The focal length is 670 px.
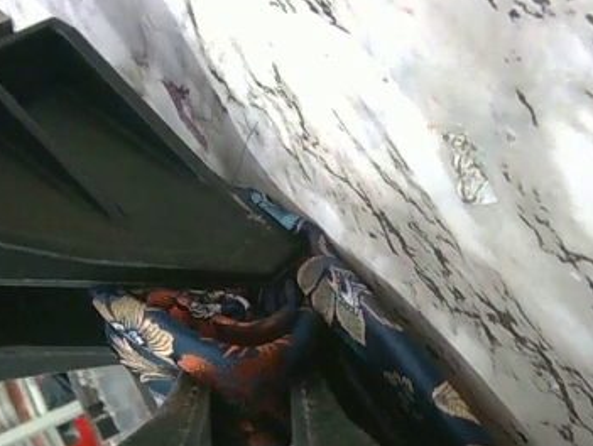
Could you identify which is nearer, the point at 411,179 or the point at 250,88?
the point at 411,179

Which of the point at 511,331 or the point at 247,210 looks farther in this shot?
the point at 247,210

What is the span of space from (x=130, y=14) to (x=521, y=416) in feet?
0.512

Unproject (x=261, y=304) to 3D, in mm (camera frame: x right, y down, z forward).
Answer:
(-7, 17, 138)

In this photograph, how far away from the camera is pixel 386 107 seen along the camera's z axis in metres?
0.106

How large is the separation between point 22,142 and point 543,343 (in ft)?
0.372

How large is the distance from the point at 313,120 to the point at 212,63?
4.3cm

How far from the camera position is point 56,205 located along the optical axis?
13.9 centimetres

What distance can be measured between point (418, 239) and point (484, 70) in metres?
0.034

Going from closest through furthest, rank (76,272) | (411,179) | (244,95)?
(411,179)
(76,272)
(244,95)

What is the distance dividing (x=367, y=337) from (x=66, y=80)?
0.097m

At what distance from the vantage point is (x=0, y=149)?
146mm

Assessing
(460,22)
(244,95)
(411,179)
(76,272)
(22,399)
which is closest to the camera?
(460,22)

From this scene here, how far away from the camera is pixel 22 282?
131 millimetres

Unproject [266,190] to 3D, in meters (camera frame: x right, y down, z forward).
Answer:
(-0.007, -0.008, 0.159)

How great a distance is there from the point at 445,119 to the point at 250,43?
5.7 cm

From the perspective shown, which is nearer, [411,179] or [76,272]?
[411,179]

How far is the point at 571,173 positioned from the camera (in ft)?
0.258

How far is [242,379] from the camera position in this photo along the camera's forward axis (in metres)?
0.123

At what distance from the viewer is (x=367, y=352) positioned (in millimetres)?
124

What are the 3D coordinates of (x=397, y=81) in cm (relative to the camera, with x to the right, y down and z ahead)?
(1.5, -2.1, 10.1)

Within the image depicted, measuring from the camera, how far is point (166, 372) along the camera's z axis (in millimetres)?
130

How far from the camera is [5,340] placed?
150 millimetres
